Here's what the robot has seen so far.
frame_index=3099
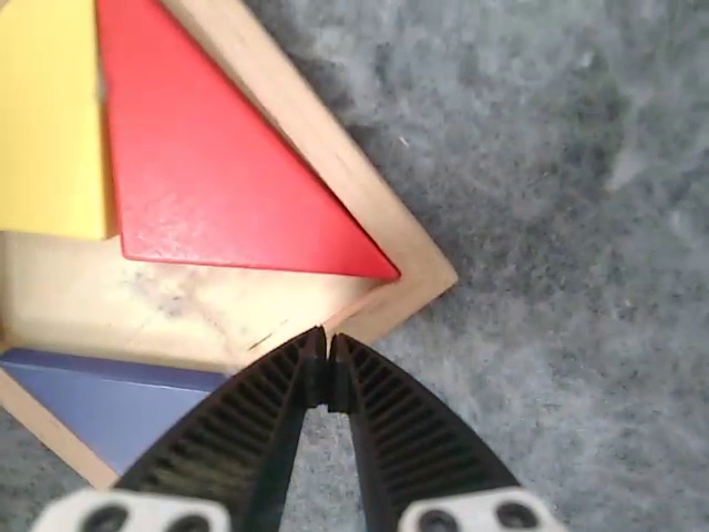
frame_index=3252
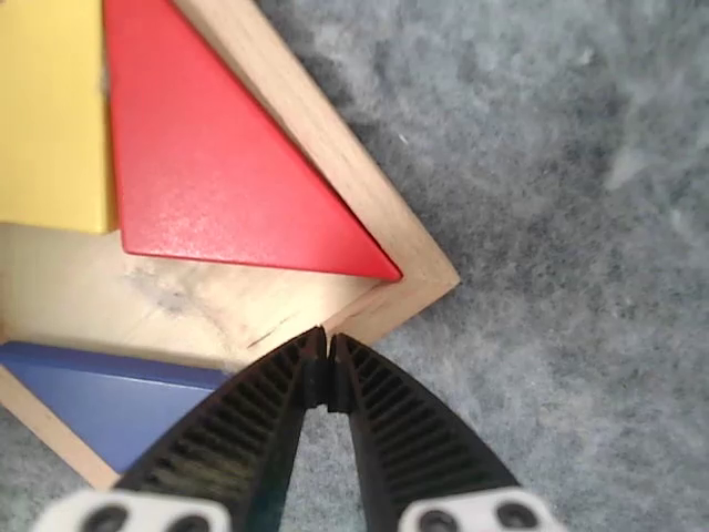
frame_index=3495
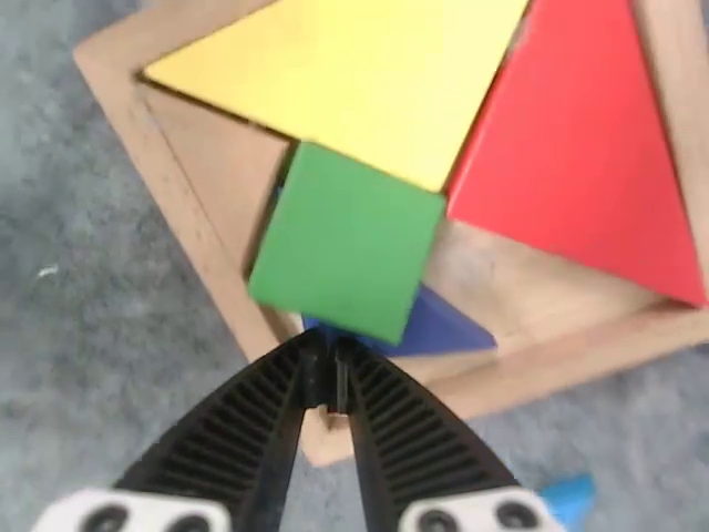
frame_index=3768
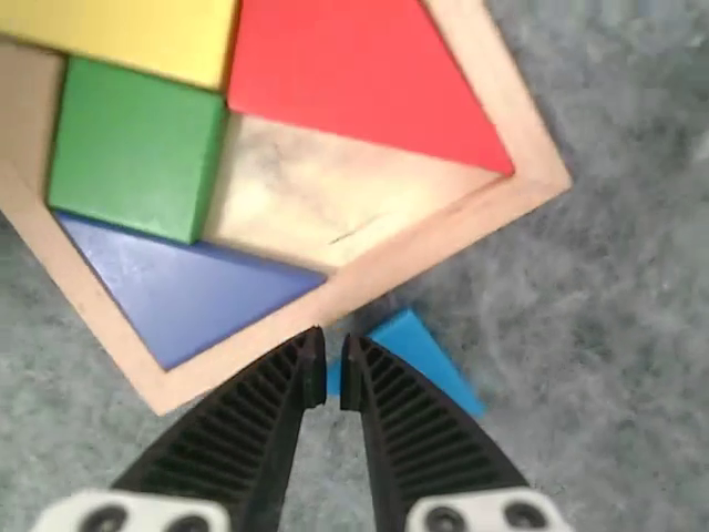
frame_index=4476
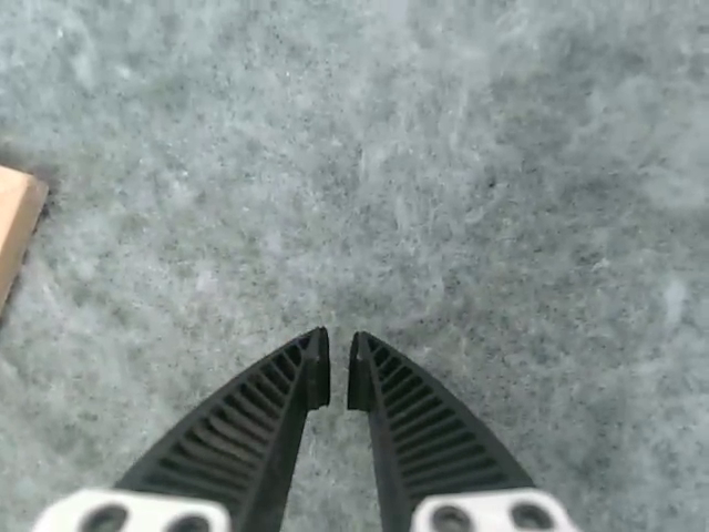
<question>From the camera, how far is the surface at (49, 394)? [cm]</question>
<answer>approximately 13.9 centimeters</answer>
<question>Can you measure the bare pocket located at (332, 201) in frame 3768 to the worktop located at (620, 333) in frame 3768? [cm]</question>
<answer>approximately 8.6 centimeters</answer>
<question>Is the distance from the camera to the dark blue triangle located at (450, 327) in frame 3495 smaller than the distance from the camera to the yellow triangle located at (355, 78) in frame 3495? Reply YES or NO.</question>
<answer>NO</answer>
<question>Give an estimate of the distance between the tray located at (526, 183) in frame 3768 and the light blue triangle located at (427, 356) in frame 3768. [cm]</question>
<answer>approximately 5.0 centimeters</answer>
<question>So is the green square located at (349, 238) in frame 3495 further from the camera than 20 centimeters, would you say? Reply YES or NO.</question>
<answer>NO</answer>
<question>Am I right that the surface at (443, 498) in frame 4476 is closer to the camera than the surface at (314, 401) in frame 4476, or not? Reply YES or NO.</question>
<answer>YES</answer>
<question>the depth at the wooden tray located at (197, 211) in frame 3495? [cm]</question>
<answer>approximately 11.6 centimeters</answer>
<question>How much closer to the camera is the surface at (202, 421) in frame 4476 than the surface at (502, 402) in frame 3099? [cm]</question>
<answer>4.8 centimeters</answer>
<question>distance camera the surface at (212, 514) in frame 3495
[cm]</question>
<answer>approximately 7.1 centimeters</answer>
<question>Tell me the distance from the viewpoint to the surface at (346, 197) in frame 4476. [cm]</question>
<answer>approximately 14.6 centimeters</answer>
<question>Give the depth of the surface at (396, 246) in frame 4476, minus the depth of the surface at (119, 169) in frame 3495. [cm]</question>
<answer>2.1 centimeters</answer>
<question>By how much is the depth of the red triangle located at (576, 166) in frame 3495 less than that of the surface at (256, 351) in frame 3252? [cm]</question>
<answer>2.9 centimeters</answer>
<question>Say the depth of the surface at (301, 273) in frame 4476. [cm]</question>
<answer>approximately 14.3 centimeters</answer>
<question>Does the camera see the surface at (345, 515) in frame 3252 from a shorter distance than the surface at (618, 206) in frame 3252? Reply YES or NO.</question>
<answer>NO</answer>
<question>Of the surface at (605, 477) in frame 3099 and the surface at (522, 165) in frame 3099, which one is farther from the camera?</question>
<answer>the surface at (605, 477) in frame 3099</answer>
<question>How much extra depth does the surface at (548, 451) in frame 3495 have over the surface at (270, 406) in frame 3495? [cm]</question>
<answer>approximately 5.2 centimeters</answer>
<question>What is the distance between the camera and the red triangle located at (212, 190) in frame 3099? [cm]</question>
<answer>approximately 11.8 centimeters</answer>
